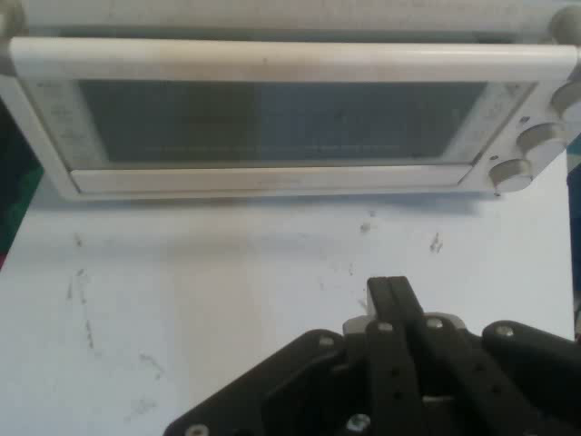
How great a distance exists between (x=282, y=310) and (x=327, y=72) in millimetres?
279

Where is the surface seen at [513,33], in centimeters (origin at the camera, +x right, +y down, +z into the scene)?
(15.5, -12.8, 38.6)

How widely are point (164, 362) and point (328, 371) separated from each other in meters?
0.41

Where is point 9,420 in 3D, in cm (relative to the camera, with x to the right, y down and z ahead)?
(-24.3, 17.5, 47.7)

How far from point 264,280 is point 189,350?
99 millimetres

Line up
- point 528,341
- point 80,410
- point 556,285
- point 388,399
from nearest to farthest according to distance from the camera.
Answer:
point 388,399 → point 528,341 → point 80,410 → point 556,285

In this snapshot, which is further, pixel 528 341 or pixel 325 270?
pixel 325 270

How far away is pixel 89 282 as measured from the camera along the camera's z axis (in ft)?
1.76

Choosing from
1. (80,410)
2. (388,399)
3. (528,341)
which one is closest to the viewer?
(388,399)

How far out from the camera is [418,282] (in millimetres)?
569

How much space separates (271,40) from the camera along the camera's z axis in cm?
37.2

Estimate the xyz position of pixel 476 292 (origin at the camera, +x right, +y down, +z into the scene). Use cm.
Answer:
(19.1, 7.8, 57.2)

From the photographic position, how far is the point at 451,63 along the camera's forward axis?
344mm

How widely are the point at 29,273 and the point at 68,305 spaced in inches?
2.05

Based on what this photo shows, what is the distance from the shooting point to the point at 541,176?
0.65m

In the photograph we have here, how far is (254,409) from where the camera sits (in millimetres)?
107

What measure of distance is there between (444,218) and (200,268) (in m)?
0.27

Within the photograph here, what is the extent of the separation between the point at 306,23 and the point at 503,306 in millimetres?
368

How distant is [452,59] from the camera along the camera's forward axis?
1.124 ft

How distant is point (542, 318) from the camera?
0.57 meters

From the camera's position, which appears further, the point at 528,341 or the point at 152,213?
the point at 152,213

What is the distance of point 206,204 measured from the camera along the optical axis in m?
0.59
